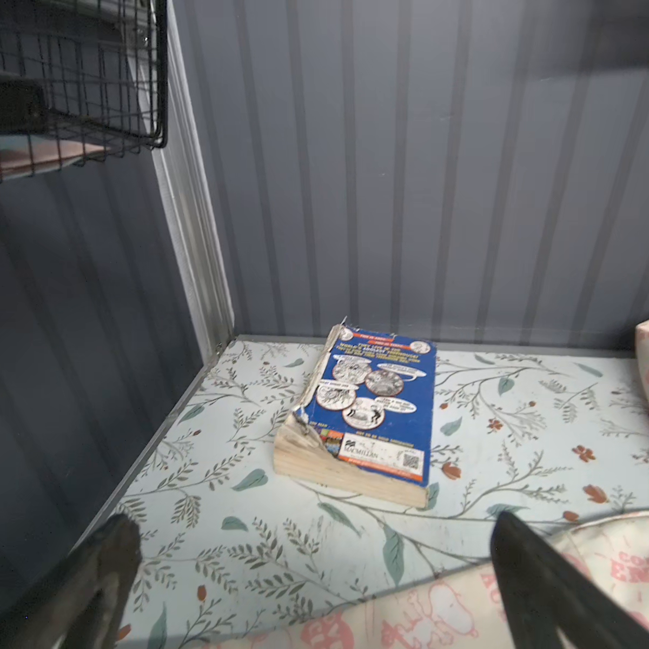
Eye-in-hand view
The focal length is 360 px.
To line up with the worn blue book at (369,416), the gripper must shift right.
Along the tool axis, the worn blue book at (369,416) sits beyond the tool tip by 20 cm.
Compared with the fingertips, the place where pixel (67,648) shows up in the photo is lower.
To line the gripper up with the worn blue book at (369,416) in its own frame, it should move 6 cm to the right and 14 cm down.
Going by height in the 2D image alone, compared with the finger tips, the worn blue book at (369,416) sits higher.
